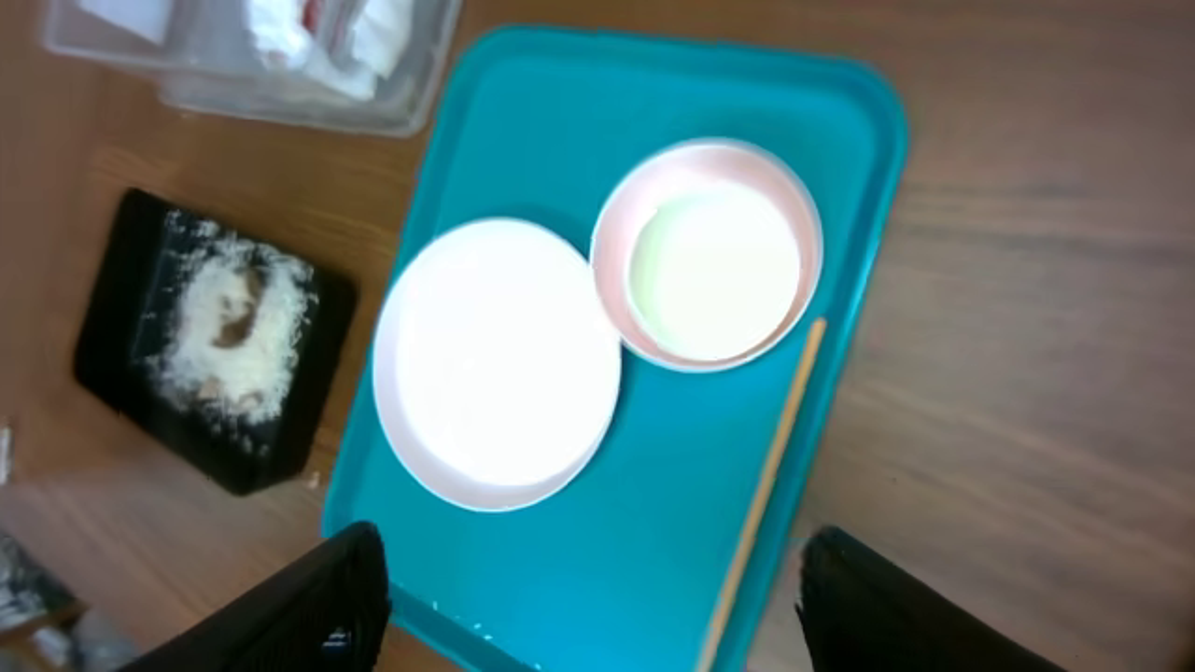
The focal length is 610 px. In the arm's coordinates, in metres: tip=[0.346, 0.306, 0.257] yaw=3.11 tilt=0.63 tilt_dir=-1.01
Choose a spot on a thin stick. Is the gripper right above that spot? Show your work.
Thin stick: at (766, 469)
Going straight down, the gripper lands at: (771, 433)
Error right in the picture ≈ -0.003 m
Error up in the picture ≈ -0.020 m
Picture right, in the arm's axes = (cos(yaw), sin(yaw)) = (cos(3.11), sin(3.11)) = (-1.000, 0.032)
Picture up, in the arm's axes = (-sin(yaw), cos(yaw)) = (-0.032, -1.000)
Move = error right × picture right + error up × picture up = -0.003 × (-1.000, 0.032) + (-0.020) × (-0.032, -1.000) = (0.004, 0.020) m
New position = tip + move = (0.346, 0.306) + (0.004, 0.020) = (0.350, 0.326) m
Length of the move = √(0.004² + 0.020²) = 0.02040 m
Lined up (within 0.02 m)? 0.02040 ≥ 0.02, so no
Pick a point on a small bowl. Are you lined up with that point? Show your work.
Small bowl: at (708, 262)
Going straight down, the gripper lands at: (771, 433)
Error right in the picture ≈ -0.034 m
Error up in the picture ≈ 0.098 m
Picture right, in the arm's axes = (cos(yaw), sin(yaw)) = (cos(3.11), sin(3.11)) = (-1.000, 0.032)
Picture up, in the arm's axes = (-sin(yaw), cos(yaw)) = (-0.032, -1.000)
Move = error right × picture right + error up × picture up = -0.034 × (-1.000, 0.032) + 0.098 × (-0.032, -1.000) = (0.031, -0.099) m
New position = tip + move = (0.346, 0.306) + (0.031, -0.099) = (0.377, 0.207) m
Length of the move = √(0.031² + (-0.099)²) = 0.104 m
Lined up (within 0.02 m)? 0.104 ≥ 0.02, so no
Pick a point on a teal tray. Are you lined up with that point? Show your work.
Teal tray: at (822, 112)
Going straight down, the gripper lands at: (771, 433)
Error right in the picture ≈ 0.030 m
Error up in the picture ≈ 0.181 m
Picture right, in the arm's axes = (cos(yaw), sin(yaw)) = (cos(3.11), sin(3.11)) = (-1.000, 0.032)
Picture up, in the arm's axes = (-sin(yaw), cos(yaw)) = (-0.032, -1.000)
Move = error right × picture right + error up × picture up = 0.030 × (-1.000, 0.032) + 0.181 × (-0.032, -1.000) = (-0.036, -0.180) m
New position = tip + move = (0.346, 0.306) + (-0.036, -0.180) = (0.310, 0.126) m
Length of the move = √((-0.036)² + (-0.180)²) = 0.184 m
Lined up (within 0.02 m)? 0.184 ≥ 0.02, so no
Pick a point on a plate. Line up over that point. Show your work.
Plate: at (495, 363)
Going straight down, the gripper lands at: (771, 433)
Error right in the picture ≈ -0.181 m
Error up in the picture ≈ 0.040 m
Picture right, in the arm's axes = (cos(yaw), sin(yaw)) = (cos(3.11), sin(3.11)) = (-1.000, 0.032)
Picture up, in the arm's axes = (-sin(yaw), cos(yaw)) = (-0.032, -1.000)
Move = error right × picture right + error up × picture up = -0.181 × (-1.000, 0.032) + 0.040 × (-0.032, -1.000) = (0.180, -0.046) m
New position = tip + move = (0.346, 0.306) + (0.180, -0.046) = (0.526, 0.260) m
Length of the move = √(0.180² + (-0.046)²) = 0.186 m
Lined up before moving (within 0.02 m)? 0.186 ≥ 0.02, so no
